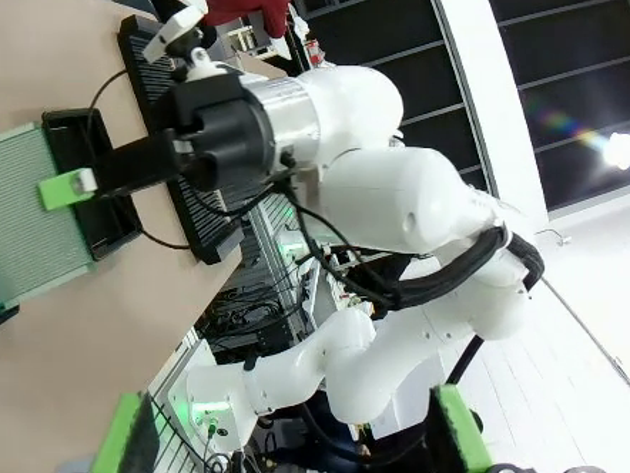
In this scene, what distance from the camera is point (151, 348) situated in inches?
27.15

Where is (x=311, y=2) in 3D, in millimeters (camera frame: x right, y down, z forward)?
(-18, -2282, 4667)

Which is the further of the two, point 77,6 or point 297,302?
point 297,302

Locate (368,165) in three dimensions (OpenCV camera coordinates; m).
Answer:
(0.047, -0.062, 0.448)

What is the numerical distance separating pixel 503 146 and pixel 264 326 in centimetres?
345.9

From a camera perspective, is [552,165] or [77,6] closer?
[77,6]

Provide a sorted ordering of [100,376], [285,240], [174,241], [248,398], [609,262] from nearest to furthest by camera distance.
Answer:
[100,376] < [174,241] < [248,398] < [285,240] < [609,262]

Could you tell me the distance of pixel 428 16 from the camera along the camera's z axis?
4578mm

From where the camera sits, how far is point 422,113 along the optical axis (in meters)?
4.859

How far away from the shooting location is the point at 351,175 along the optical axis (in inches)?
17.86

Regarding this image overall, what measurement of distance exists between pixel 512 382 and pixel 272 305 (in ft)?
5.954

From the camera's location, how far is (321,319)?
232.6 centimetres

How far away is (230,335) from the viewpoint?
7.569ft

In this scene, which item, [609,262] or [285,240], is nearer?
[285,240]

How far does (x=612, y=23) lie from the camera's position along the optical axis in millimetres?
4271

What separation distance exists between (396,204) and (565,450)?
263.2cm

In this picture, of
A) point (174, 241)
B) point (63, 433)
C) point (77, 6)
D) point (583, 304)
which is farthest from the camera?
point (583, 304)

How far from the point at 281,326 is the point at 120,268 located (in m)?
1.617

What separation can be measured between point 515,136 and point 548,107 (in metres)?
0.459

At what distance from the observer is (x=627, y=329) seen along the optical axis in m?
3.007

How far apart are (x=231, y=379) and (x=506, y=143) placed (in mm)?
4409

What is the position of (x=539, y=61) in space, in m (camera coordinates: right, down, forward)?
(2.195, -1.690, 4.497)

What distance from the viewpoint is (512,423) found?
9.088 feet
